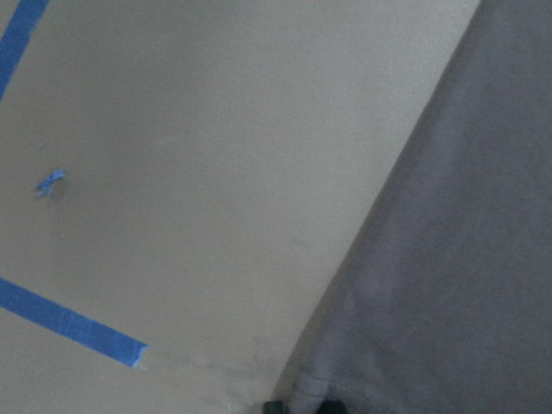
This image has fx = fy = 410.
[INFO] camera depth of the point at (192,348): 15.7 cm
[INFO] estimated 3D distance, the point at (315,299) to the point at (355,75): 8.8 cm
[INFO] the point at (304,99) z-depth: 15.7 cm
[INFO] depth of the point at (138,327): 15.7 cm
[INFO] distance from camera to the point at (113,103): 15.6 cm
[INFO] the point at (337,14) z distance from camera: 15.7 cm
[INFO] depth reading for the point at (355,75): 15.7 cm
